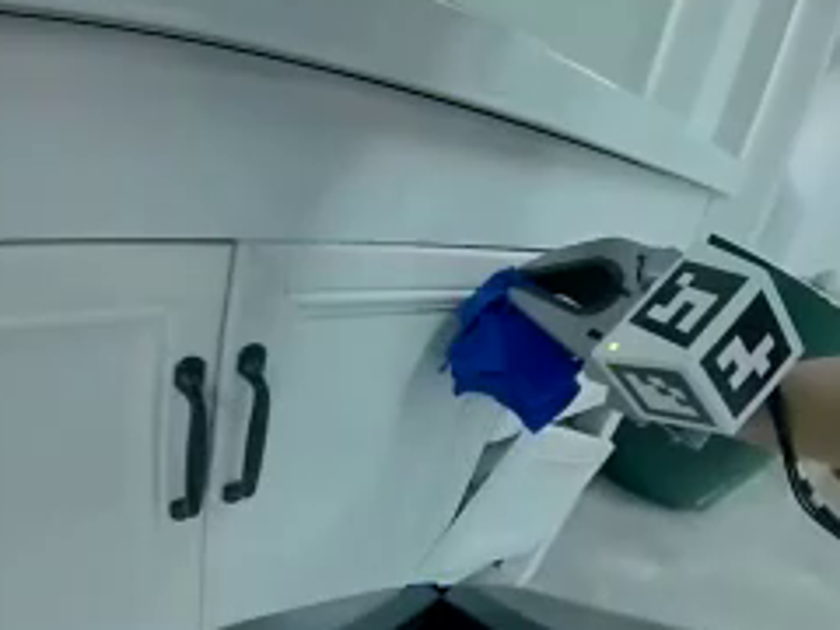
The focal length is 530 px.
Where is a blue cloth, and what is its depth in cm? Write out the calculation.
Pixel: (502, 358)
Edge pixels: (466, 297), (548, 423)
Size in pixels = sqrt((548 - 466)^2 + (423 - 297)^2) = 150 px
Actual size: about 11.9 cm
Distance from the camera = focal length * actual size / size in pixels = 530 * 11.9 / 150 = 42.0 cm
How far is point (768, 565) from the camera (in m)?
1.22
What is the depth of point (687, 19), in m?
1.42
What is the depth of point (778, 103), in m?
2.01
